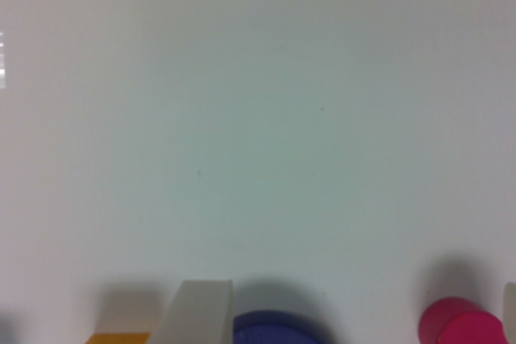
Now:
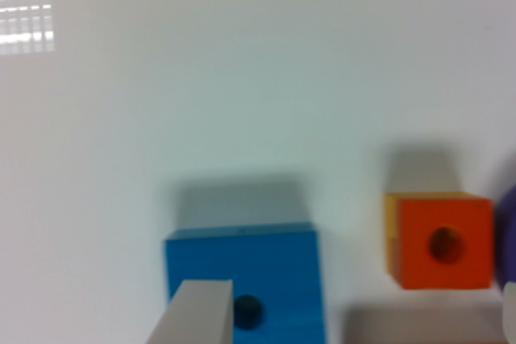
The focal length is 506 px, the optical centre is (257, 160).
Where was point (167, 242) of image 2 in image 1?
out of view
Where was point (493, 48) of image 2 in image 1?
[197, 193]
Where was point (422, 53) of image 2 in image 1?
[130, 198]
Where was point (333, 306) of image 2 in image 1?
out of view
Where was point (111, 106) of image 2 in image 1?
out of view
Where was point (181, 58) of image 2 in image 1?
out of view
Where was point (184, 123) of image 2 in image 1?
out of view
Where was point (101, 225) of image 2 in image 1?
out of view
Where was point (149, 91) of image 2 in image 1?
out of view
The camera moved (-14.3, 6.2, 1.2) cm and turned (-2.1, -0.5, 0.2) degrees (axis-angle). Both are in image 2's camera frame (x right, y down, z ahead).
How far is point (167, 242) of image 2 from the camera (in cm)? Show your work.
Same point in image 1: out of view, so can't triangulate
Depth ~ 22.5 cm
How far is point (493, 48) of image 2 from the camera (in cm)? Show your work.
Same point in image 1: (197, 193)
Lens distortion: small
With the camera's turn undone = (197, 193) rotated by (2.1, 0.5, -0.2) degrees = (202, 175)
Disparity in x = 202 - 493 = -291 px
Pixels from centre = 202 - 257 = -55 px
Depth = (focal length * move right - pixels from centre * move ahead) / disparity = (506 * (-14.3) - (-55) * 1.2) / (-291) = (-7235.8 - (-66)) / (-291) = -7169.8 / (-291) = 24.6 cm
